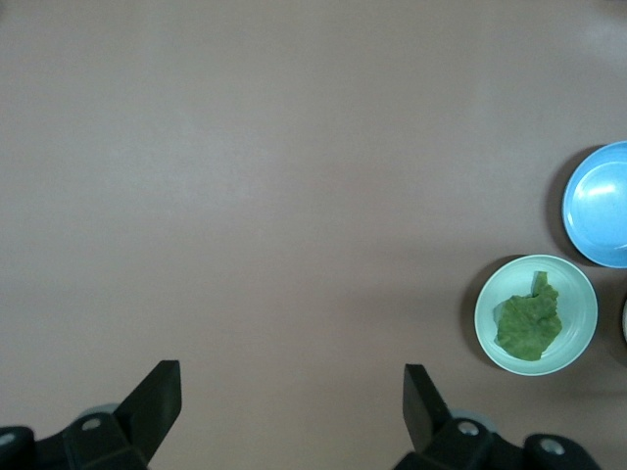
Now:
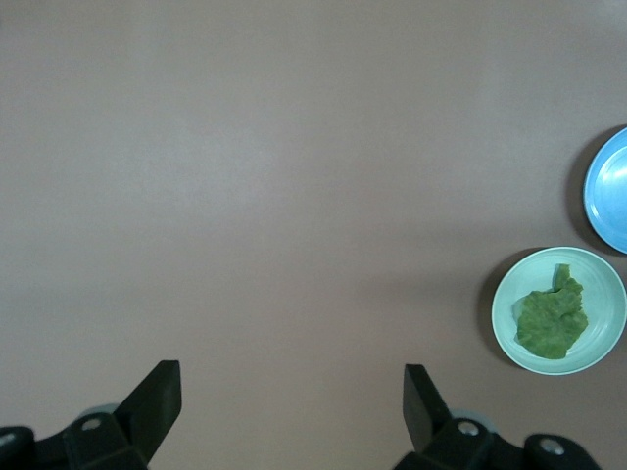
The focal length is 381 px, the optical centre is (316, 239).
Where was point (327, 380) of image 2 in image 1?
[315, 376]
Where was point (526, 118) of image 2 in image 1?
[513, 134]
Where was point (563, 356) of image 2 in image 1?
[539, 358]
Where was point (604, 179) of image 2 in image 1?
[581, 194]
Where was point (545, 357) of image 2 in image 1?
[522, 359]
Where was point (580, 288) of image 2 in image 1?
[556, 294]
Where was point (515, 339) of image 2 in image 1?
[495, 341]
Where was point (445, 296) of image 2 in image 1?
[432, 297]
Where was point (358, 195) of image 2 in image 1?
[353, 196]
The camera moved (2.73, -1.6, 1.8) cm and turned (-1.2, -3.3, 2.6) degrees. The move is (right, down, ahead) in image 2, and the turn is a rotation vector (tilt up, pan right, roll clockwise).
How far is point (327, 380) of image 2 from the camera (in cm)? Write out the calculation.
In image 1: (315, 376)
Lens distortion: small
Without the rotation = (315, 376) rotated by (1.2, 3.3, -2.6) degrees = (343, 367)
Shift in x = 343 - 327 = 16 px
Pixels from centre = 343 - 316 = 27 px
Depth = (focal length * move right - pixels from centre * move ahead) / shift = (381 * 2.73 - 27 * 1.8) / 16 = (1040.13 - 48.6) / 16 = 991.53 / 16 = 62.0 cm
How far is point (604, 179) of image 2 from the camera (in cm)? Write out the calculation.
In image 1: (581, 194)
Lens distortion: small
Without the rotation = (581, 194) rotated by (1.2, 3.3, -2.6) degrees = (613, 171)
Shift in x = 613 - 604 = 9 px, too small to triangulate
Depth ~ 55.9 cm
